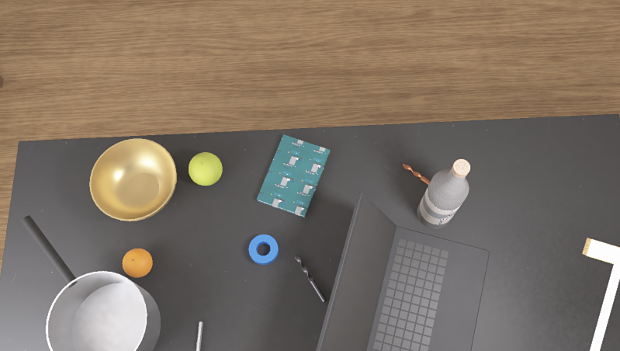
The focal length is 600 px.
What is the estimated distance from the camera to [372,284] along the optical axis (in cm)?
124.7

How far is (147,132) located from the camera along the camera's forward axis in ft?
7.70

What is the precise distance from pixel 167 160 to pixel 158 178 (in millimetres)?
56

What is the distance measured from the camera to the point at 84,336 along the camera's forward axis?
128.2cm

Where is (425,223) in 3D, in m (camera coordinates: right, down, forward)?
(0.257, 0.106, 1.326)

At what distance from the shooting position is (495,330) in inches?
49.79

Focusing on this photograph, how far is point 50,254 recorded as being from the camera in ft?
3.99

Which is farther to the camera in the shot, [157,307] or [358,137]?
[358,137]

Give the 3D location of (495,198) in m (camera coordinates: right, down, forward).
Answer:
(0.424, 0.052, 1.361)

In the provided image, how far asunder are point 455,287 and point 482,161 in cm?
30.7

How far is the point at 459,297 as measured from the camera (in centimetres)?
127.8

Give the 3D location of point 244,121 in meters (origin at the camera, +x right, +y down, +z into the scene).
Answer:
(-0.260, -0.213, 2.351)

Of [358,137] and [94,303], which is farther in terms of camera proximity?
[358,137]

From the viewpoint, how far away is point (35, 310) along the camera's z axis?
130.8 cm

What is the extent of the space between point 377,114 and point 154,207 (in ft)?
3.95

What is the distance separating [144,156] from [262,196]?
29.4 cm

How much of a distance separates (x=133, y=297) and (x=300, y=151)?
49.6 cm

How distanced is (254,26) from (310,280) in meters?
1.48

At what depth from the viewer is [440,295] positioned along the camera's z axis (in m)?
1.28

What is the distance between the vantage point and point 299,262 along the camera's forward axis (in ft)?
4.32
